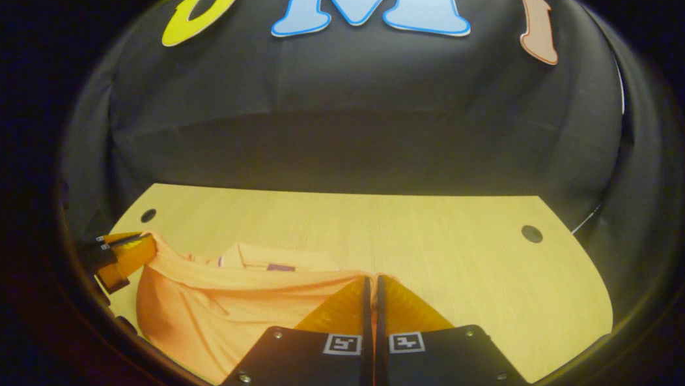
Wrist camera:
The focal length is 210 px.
Query: What is the distance between the camera and point (x=428, y=128)?
A: 52.4 cm
B: 12.1 cm
C: 32.1 cm
D: 19.7 cm
Result: C
Query: Quick one: point (x=404, y=310) or point (x=474, y=174), which is farther out from the camera?
A: point (x=474, y=174)
B: point (x=404, y=310)
Result: A
Query: Which is the far one, point (x=476, y=175) or point (x=486, y=83)?
A: point (x=476, y=175)
B: point (x=486, y=83)
Result: A
Query: Order point (x=319, y=216) and point (x=226, y=175) by distance to the camera: which is closest?
A: point (x=319, y=216)
B: point (x=226, y=175)
Result: A
